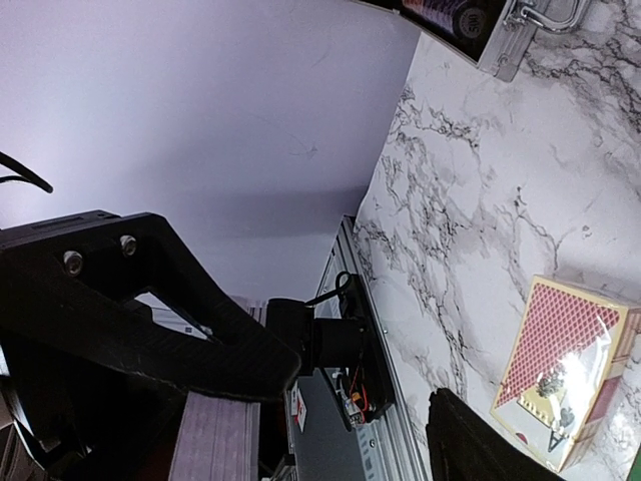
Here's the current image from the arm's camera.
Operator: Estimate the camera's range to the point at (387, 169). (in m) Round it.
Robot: ~0.42 meters
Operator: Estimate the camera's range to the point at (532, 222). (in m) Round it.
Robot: ~0.19 meters
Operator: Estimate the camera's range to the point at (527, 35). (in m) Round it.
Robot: ~0.18 meters
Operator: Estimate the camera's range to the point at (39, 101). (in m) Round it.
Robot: ~0.37 meters
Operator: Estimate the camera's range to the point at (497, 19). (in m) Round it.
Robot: ~0.18 meters
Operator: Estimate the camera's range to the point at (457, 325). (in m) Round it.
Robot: ~0.25 meters
